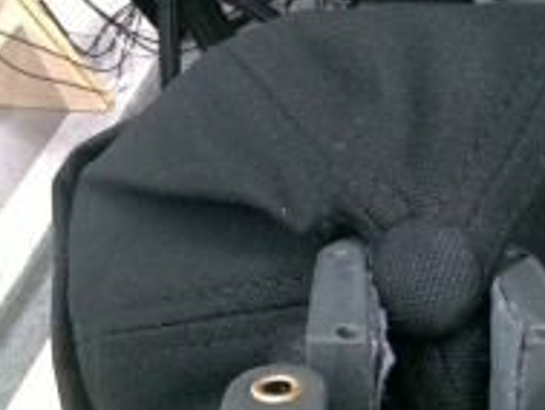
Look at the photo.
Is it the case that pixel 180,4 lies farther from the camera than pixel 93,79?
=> no
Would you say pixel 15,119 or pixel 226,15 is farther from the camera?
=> It's pixel 15,119.
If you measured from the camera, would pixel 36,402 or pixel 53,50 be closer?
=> That's pixel 36,402.
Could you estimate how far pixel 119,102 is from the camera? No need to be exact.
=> 1.9 metres.
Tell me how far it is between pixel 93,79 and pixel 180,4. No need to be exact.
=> Around 0.4 metres, point to point.
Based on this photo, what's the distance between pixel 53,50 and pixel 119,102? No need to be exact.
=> 0.2 metres or so.
